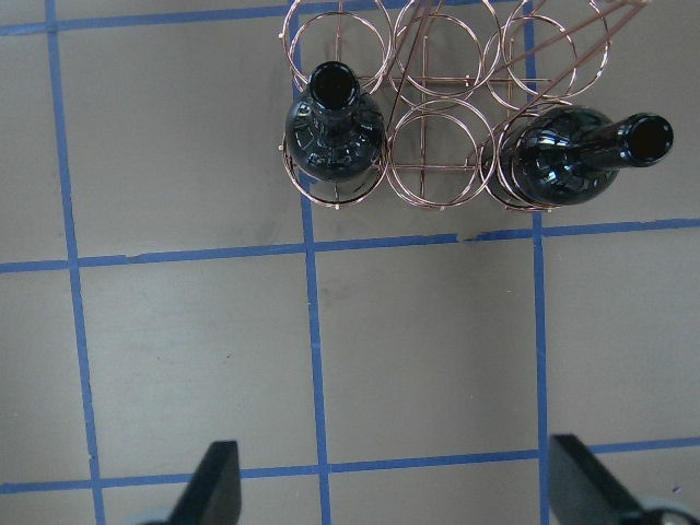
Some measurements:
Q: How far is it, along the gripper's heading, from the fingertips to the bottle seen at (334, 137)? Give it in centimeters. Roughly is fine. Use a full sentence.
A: The fingertips would come level with the bottle seen at (334, 137) after a forward move of 18 centimeters.
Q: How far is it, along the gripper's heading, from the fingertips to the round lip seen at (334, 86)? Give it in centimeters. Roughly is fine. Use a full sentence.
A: The fingertips would come level with the round lip seen at (334, 86) after a forward move of 12 centimeters.
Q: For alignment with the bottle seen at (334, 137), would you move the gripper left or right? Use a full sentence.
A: With the gripper as reference, the bottle seen at (334, 137) sits to the left.
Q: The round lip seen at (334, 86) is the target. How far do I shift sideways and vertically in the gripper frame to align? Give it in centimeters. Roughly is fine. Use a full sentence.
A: Aligning the claw with the round lip seen at (334, 86) in gripper coordinates takes 2 centimeters left and 14 centimeters up.
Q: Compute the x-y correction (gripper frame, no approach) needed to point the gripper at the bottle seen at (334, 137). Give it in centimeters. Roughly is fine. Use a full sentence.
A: To center the bottle seen at (334, 137) on the tool axis, the gripper moves 2 centimeters left and 12 centimeters up.
